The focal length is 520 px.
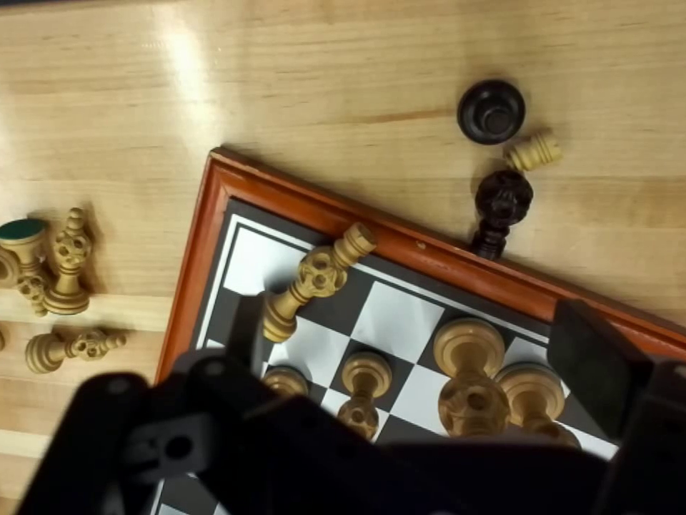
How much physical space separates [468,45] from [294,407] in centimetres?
21.5

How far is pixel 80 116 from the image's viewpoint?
300mm

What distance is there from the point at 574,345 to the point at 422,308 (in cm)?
13.8

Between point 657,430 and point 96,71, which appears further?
point 96,71

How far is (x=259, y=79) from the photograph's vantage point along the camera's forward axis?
27.5 centimetres

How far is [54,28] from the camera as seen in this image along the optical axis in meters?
0.282

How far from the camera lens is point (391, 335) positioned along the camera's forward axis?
298mm

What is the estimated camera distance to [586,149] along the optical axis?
26.2 cm

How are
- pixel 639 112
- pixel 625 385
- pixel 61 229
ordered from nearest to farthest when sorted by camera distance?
pixel 625 385, pixel 639 112, pixel 61 229

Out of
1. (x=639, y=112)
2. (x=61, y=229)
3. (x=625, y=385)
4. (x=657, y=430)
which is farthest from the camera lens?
(x=61, y=229)

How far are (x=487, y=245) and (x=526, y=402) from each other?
8.4 cm

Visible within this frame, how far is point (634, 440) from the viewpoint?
0.090 metres

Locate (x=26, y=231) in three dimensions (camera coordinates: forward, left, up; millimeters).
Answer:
(320, 199, 16)

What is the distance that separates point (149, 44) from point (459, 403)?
0.240 metres

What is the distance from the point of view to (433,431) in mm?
318

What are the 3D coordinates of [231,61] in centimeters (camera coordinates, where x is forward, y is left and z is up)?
(27.3, 5.9, 10.3)

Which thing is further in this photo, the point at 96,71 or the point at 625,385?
the point at 96,71

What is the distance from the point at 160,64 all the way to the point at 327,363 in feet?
0.636

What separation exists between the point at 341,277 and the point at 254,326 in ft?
0.437

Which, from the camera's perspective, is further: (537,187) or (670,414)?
(537,187)

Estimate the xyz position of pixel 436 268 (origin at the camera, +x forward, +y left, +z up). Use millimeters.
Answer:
(280, -49, -6)

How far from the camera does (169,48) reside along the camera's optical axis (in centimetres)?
27.6

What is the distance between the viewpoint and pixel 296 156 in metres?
0.287
